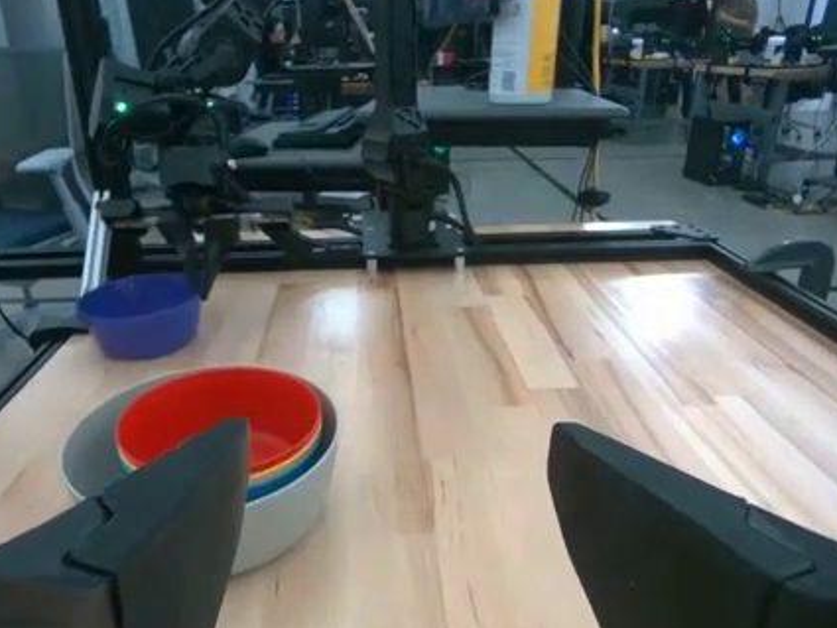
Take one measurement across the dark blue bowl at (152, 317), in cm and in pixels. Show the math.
Real size ≈ 10.0 cm
Opposite edges: (91, 330), (200, 303)
Size in pixels = √((200 − 91)² + (330 − 303)²) = 112 px
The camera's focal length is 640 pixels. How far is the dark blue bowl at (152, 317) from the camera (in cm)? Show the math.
Depth = focal length × real size / size in pixels = 640 × 10.0 / 112 = 57.1 cm
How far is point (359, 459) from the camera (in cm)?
44.0
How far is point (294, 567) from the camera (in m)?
0.352
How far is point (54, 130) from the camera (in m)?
2.333
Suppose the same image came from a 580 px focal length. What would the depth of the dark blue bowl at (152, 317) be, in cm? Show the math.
Depth = focal length × real size / size in pixels = 580 × 10.0 / 112 = 51.8 cm
